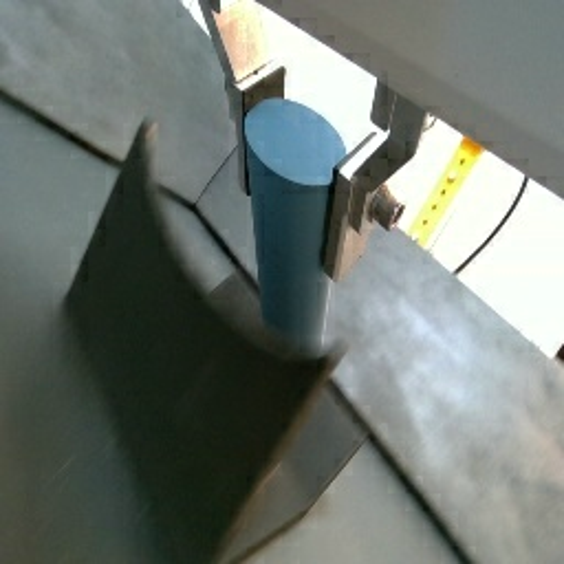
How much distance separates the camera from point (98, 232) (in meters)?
0.159

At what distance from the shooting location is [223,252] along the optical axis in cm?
42.2

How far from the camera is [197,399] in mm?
114

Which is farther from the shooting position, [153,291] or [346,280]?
[346,280]

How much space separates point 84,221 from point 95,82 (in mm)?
175

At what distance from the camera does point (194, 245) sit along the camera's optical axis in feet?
1.205

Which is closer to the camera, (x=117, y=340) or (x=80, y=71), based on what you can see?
(x=117, y=340)

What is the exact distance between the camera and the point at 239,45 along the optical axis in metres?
0.121

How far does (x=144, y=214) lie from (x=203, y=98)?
38.1 centimetres

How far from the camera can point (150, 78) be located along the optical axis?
0.406 m

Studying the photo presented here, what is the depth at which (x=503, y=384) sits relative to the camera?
32.8cm

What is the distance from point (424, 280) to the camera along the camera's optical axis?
397 millimetres

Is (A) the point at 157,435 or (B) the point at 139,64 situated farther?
(B) the point at 139,64

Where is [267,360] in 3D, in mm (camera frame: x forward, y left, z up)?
(101, 2, -17)

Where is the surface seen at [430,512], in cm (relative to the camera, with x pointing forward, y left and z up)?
(27.0, -12.3, -13.5)

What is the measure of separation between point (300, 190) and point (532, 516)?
0.292 metres

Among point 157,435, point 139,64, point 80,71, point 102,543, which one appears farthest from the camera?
point 139,64

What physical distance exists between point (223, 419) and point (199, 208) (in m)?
0.377

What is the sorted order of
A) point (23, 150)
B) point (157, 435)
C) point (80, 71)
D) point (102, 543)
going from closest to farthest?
1. point (102, 543)
2. point (157, 435)
3. point (23, 150)
4. point (80, 71)

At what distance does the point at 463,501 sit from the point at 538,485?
2.60 inches

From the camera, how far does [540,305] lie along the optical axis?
503 millimetres

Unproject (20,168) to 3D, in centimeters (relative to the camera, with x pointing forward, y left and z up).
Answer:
(22.6, 16.8, 5.8)

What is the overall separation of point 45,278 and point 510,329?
415 mm
